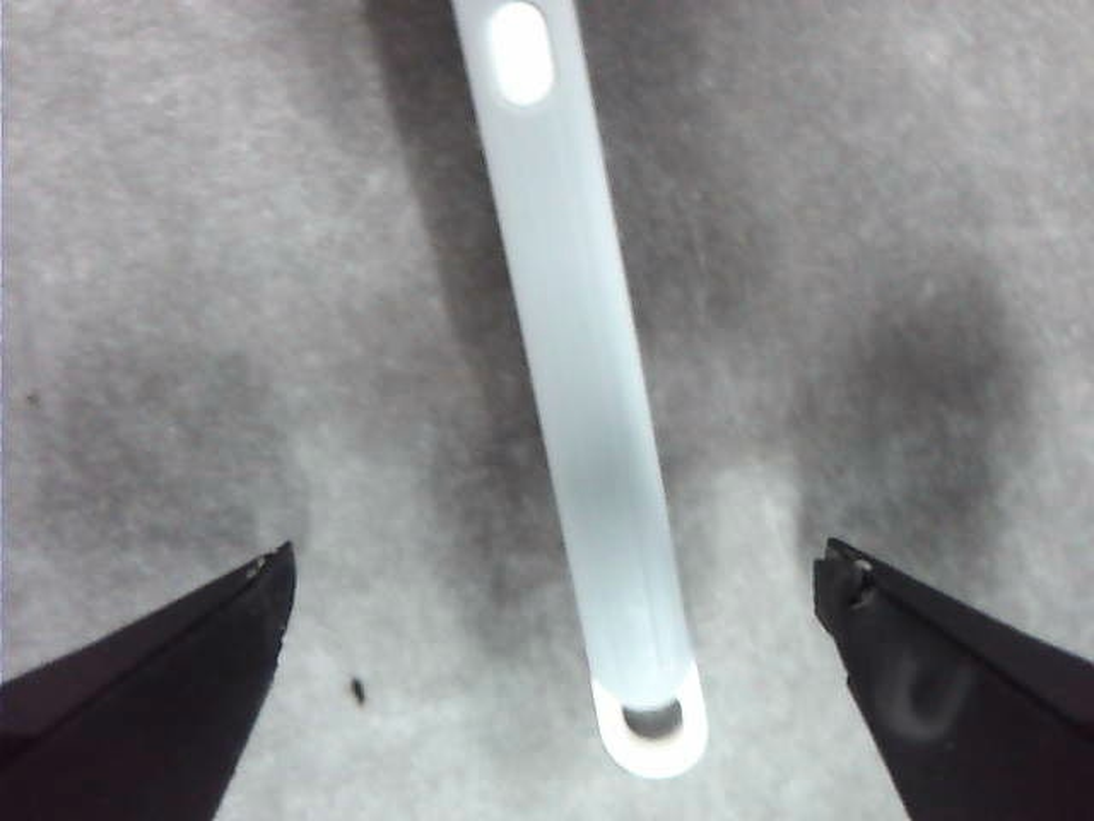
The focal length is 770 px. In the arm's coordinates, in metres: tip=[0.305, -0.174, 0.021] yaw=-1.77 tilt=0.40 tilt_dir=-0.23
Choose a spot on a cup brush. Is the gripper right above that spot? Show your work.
Cup brush: pixel (582, 413)
Going straight down, the gripper lands at: (559, 568)
Gap right in the image ≈ 0.004 m
Gap up in the image ≈ 0.026 m
Image right, in the arm's axes = (cos(yaw), sin(yaw)) = (cos(-1.77), sin(-1.77)) = (-0.198, -0.980)
Image up, in the arm's axes = (-sin(yaw), cos(yaw)) = (0.980, -0.198)
Move = gap right × image right + gap up × image up = 0.004 × (-0.198, -0.980) + 0.026 × (0.980, -0.198) = (0.025, -0.009) m
New position = tip + move = (0.305, -0.174) + (0.025, -0.009) = (0.330, -0.183) m
Length of the move = √(0.025² + (-0.009)²) = 0.027 m
Lined up (within 0.02 m)? 0.027 ≥ 0.02, so no
